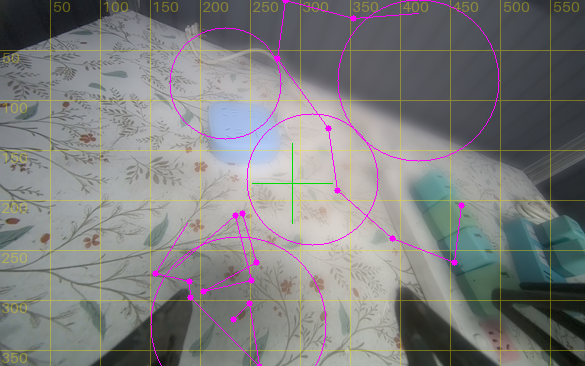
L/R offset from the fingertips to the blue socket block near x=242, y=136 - left: 6.6 cm
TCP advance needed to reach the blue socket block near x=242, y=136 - 21.9 cm
